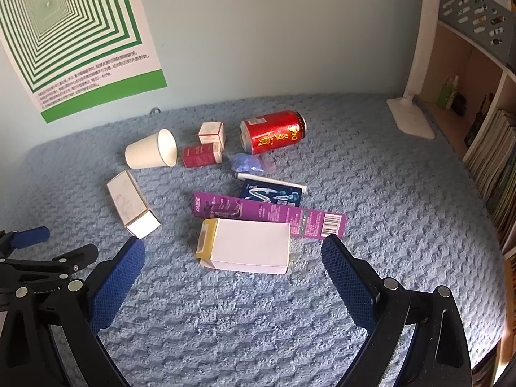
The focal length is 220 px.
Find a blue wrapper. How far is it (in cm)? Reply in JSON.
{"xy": [262, 192], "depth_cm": 33.1}
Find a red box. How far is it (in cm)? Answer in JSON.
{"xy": [202, 155], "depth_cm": 38.8}
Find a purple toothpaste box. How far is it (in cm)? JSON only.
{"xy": [306, 223], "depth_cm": 29.4}
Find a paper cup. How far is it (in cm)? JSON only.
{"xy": [156, 149], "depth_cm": 37.2}
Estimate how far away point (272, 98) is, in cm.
51.7
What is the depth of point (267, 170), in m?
0.380
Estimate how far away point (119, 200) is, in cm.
32.3
